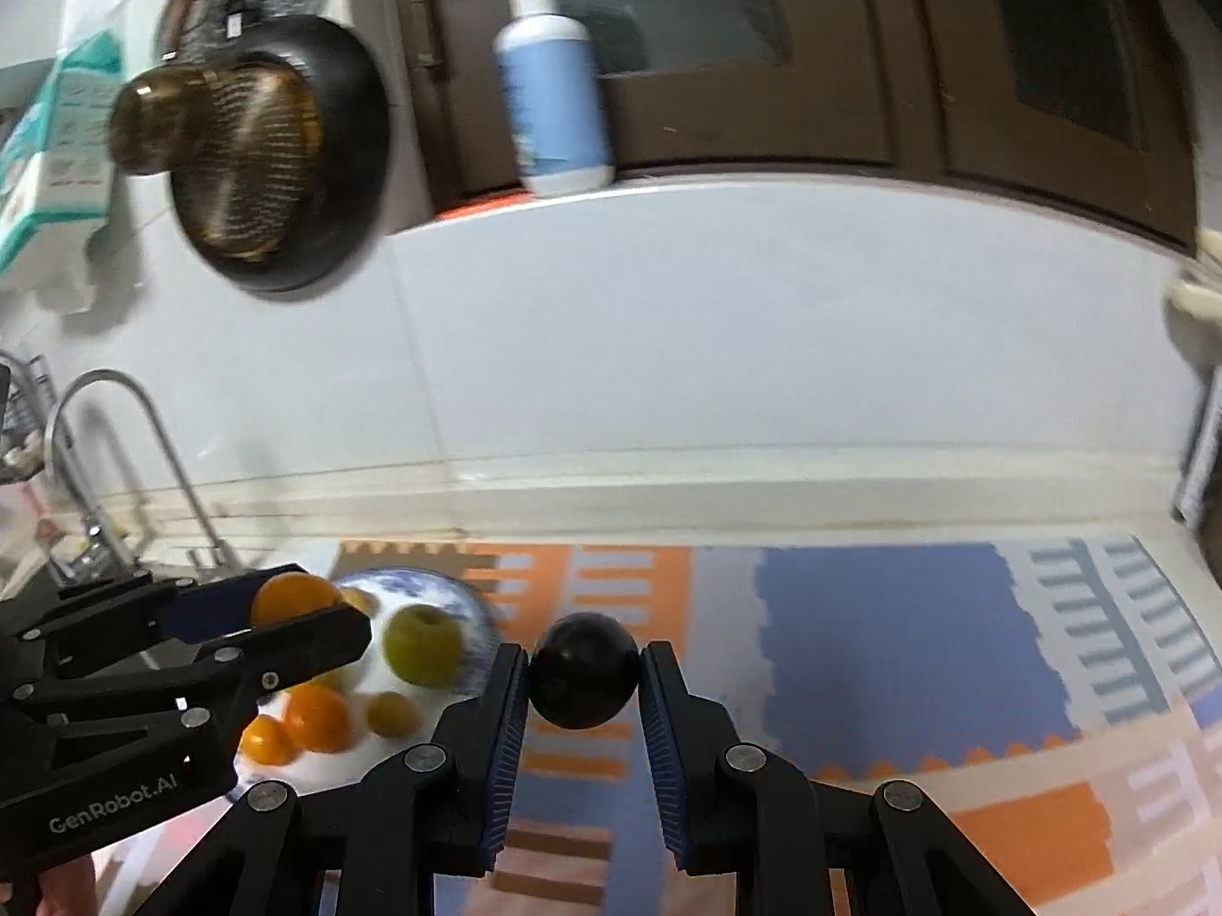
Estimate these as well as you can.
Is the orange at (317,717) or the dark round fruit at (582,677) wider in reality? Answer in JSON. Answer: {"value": "orange"}
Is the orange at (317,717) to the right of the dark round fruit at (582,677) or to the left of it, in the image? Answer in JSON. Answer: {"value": "left"}
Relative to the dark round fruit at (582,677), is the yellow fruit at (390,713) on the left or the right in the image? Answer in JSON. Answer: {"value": "left"}
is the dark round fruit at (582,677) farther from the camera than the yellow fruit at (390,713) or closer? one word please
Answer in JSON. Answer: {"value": "closer"}
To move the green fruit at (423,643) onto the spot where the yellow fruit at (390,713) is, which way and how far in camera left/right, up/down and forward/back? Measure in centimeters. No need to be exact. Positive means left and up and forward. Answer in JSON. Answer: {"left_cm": 2, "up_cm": -4, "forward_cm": -2}
